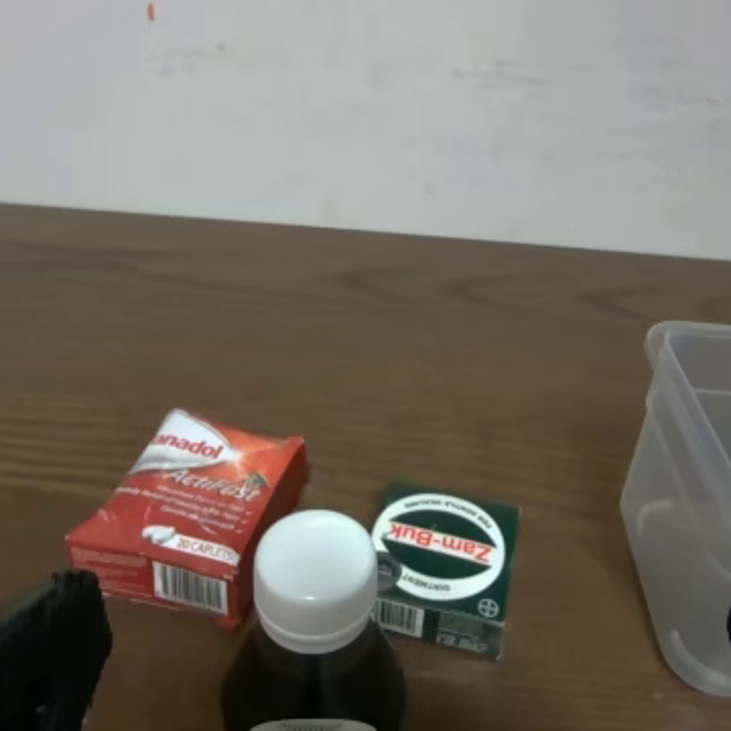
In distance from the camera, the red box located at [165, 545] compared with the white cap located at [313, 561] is farther.
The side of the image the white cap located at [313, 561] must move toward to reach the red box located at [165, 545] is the left.
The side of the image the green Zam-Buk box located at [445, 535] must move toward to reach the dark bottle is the left.
